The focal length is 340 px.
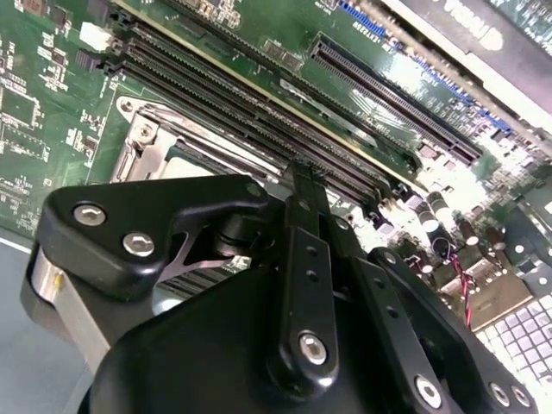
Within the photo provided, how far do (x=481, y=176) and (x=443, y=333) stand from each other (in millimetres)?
107

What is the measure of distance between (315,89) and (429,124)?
0.167 ft

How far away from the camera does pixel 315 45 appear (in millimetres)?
136

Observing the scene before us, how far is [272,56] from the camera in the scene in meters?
0.14

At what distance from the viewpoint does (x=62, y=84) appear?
0.15m

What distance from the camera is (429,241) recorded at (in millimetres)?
193

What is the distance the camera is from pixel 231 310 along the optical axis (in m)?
0.07

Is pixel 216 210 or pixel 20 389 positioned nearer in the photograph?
pixel 216 210

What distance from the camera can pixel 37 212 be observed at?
200mm

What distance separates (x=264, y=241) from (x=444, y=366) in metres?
0.06

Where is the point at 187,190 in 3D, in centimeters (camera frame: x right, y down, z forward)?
(-2.5, -0.4, 9.7)

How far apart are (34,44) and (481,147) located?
20.4 centimetres

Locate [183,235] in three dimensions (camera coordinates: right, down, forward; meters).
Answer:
(-0.026, 0.009, 0.096)

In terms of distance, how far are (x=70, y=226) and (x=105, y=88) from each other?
10.8 cm

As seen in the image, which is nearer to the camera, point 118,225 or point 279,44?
point 118,225

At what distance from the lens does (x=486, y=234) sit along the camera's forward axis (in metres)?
0.19

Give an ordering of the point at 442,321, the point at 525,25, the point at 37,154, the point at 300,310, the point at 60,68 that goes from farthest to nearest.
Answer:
the point at 37,154 > the point at 60,68 > the point at 525,25 > the point at 442,321 > the point at 300,310

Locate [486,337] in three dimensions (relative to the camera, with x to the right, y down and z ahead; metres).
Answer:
(0.116, 0.073, 0.186)

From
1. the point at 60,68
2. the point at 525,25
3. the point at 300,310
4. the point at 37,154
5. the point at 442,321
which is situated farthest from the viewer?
the point at 37,154

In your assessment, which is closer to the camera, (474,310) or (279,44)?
(279,44)

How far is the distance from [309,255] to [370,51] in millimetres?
94

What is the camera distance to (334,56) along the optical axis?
0.426ft

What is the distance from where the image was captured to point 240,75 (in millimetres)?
115
